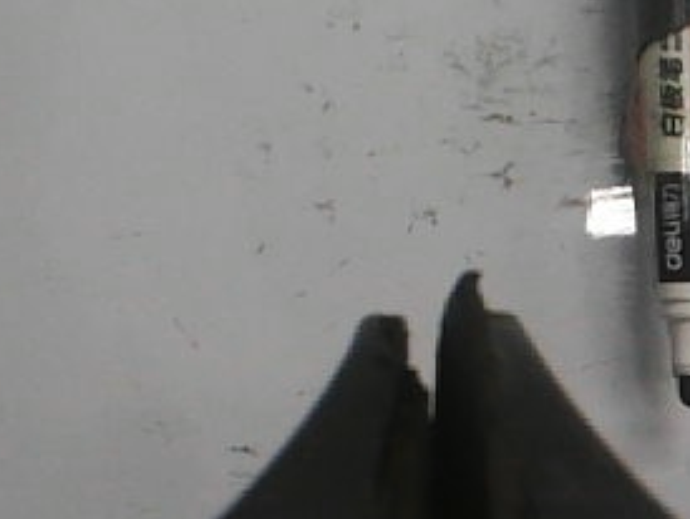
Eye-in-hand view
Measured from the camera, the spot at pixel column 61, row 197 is 0.356 m away.
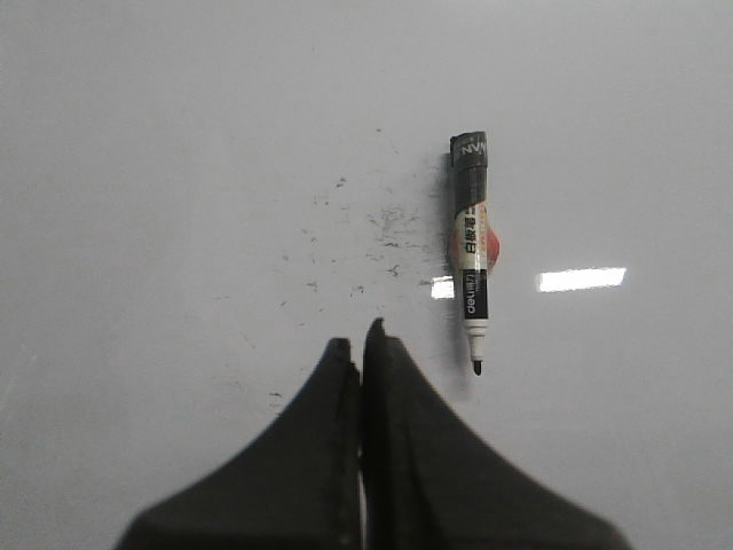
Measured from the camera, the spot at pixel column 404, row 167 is 0.353 m away.
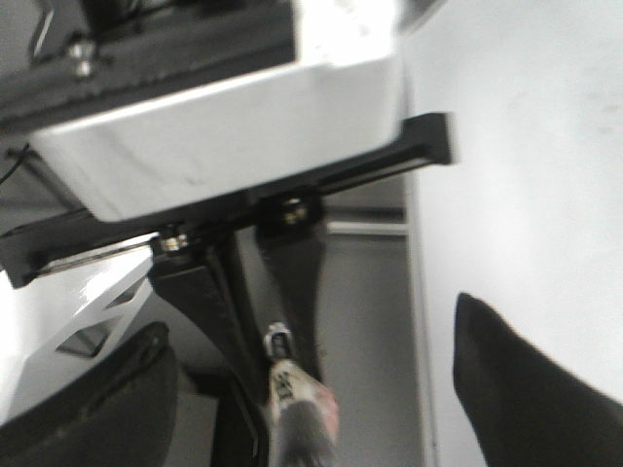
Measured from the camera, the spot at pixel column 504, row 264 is 0.438 m away.
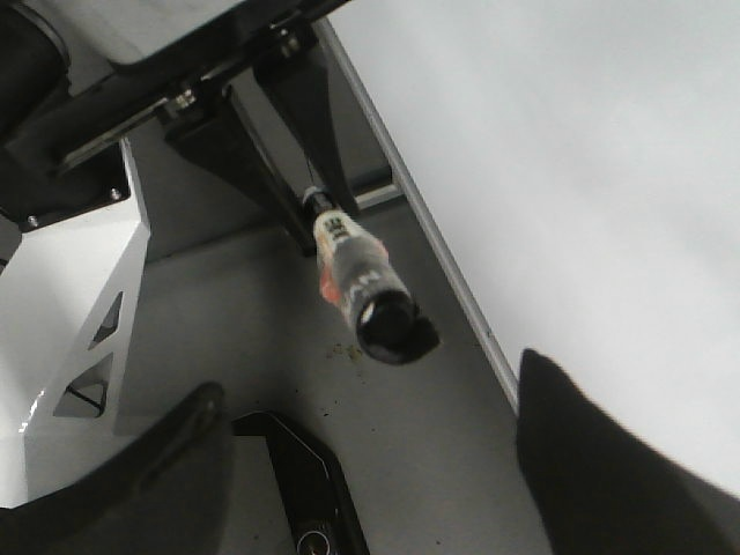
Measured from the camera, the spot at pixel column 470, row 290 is 0.509 m away.
